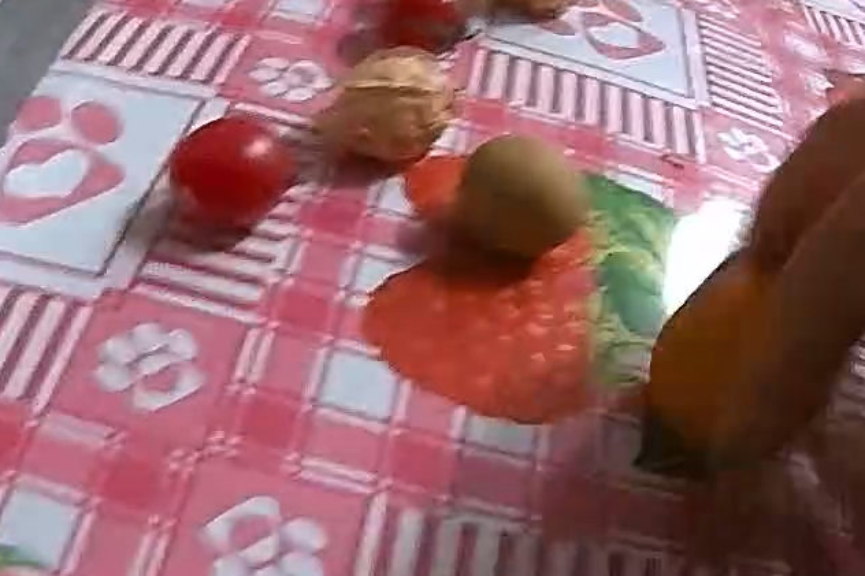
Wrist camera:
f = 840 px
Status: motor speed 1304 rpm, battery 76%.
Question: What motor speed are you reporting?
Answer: My motor speed is 1304 rpm.

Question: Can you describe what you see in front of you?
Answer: I see a table covered with a shiny pink and white patterned cloth that has paw prints and flowers on it. Small round items lie on it, including shiny red ones, a tan wrinkled one and a smooth brownish-green one. At the right, blurry fingers are next to an orange-coloured object.

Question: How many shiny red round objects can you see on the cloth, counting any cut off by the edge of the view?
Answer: Two

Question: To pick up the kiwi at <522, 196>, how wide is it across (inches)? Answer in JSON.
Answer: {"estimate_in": 1.1}

